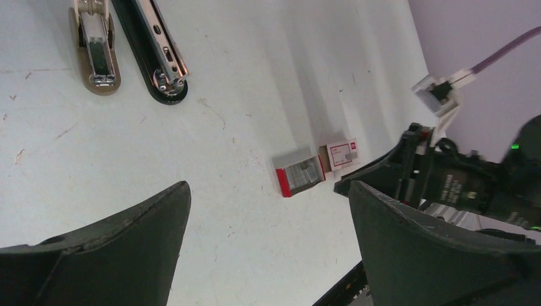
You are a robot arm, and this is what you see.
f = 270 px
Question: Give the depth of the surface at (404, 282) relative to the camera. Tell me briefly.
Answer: The surface at (404, 282) lies at roughly 87 mm from the camera.

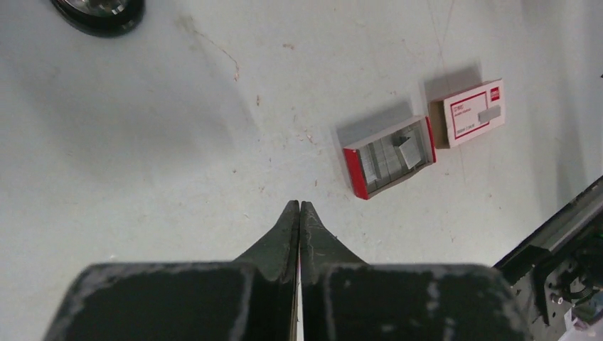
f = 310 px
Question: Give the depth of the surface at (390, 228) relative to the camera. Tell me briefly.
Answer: The surface at (390, 228) lies at roughly 230 mm from the camera.

